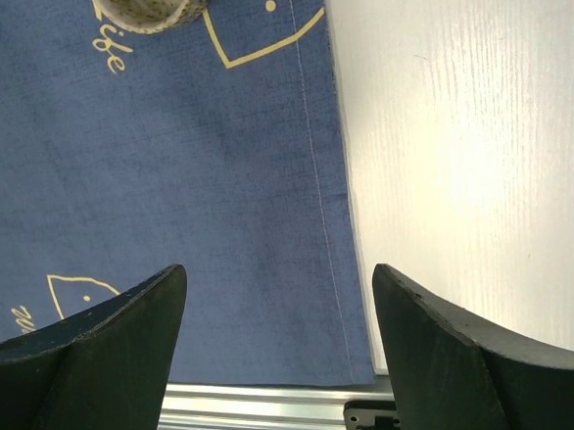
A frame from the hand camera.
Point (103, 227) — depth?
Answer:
352 mm
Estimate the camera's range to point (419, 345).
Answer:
97 mm
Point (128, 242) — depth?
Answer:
353 mm
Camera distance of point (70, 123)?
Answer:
315 mm
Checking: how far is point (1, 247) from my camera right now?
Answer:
396 mm
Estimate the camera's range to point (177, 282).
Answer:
137 mm
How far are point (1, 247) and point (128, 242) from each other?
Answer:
158 mm
